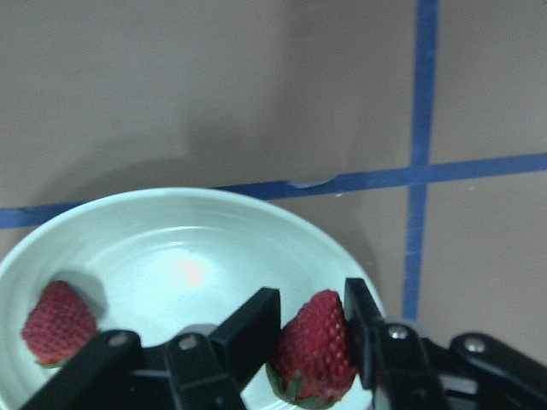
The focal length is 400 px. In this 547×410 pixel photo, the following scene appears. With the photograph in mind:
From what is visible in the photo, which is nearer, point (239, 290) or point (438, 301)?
point (239, 290)

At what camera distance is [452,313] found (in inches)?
9.33

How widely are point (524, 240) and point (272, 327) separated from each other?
6.40 inches

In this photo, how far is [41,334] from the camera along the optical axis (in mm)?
170

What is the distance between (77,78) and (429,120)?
15.2 cm

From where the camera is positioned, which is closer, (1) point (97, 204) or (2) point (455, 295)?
(1) point (97, 204)

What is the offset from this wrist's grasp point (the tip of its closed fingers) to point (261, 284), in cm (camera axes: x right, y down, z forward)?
(-2.1, 0.3, 4.4)

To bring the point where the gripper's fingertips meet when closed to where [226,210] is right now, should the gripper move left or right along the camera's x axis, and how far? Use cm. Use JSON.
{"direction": "left", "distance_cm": 3.5}

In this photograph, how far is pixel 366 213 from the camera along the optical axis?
20.0cm

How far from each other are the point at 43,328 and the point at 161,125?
3.98 inches

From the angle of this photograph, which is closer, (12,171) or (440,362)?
(440,362)

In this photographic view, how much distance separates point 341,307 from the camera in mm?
138

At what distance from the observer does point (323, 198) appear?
0.635 feet

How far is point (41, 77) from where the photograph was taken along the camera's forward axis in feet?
0.521

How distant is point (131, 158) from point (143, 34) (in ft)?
0.169

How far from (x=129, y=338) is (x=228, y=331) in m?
0.026

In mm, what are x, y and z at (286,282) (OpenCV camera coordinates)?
(3, 40, 204)

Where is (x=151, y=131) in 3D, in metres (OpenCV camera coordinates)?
(-0.055, -0.031, 0.172)

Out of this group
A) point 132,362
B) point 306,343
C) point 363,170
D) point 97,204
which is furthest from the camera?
point 363,170

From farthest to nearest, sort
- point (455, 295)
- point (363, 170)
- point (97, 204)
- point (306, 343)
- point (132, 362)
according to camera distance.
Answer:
point (455, 295) > point (363, 170) > point (97, 204) > point (306, 343) > point (132, 362)

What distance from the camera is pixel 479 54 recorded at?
6.82 inches

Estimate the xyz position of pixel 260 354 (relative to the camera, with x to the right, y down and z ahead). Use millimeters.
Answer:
(-6, 46, 122)

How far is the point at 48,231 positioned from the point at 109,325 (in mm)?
66

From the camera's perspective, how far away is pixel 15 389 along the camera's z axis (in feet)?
0.636

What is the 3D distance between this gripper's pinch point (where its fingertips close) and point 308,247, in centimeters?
3.7

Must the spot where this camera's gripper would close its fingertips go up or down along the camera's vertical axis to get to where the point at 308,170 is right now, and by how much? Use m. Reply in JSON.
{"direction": "up", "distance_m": 0.054}

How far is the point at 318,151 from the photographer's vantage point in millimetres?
183
